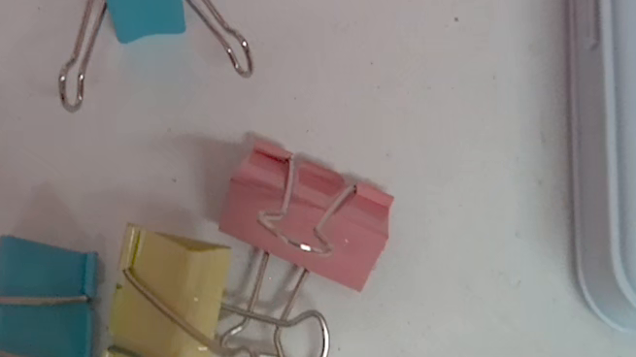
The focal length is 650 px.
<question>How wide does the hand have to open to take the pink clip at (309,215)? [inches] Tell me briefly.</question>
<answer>The breadth of the pink clip at (309,215) is about 1.2in.</answer>
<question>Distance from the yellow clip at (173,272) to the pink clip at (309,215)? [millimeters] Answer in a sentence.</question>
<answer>The segment joining the pink clip at (309,215) and the yellow clip at (173,272) has a length of 45mm.</answer>
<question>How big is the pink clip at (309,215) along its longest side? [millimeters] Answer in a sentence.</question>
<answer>Measured end to end, the pink clip at (309,215) is approximately 51mm.</answer>
